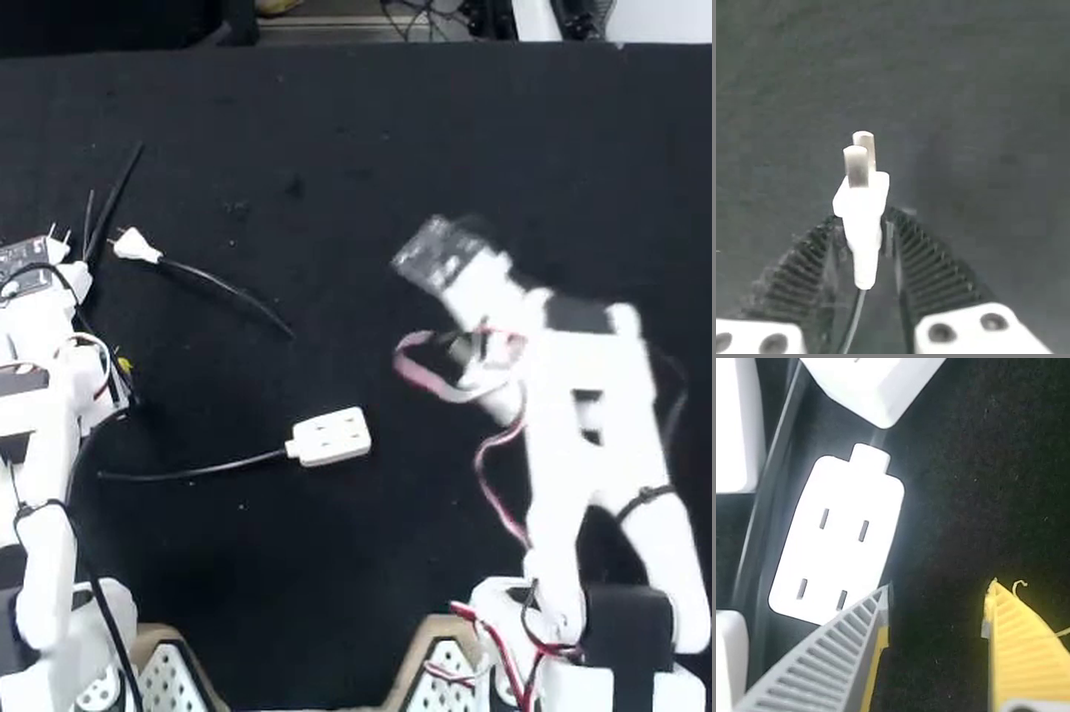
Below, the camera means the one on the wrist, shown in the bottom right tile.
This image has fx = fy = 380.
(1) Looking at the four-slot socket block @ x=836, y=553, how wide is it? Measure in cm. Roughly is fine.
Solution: Best guess: 3 centimeters.
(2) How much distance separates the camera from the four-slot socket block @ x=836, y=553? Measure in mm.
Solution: Around 109 millimeters.
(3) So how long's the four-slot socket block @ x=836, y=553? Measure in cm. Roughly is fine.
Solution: It's about 5 centimeters long.
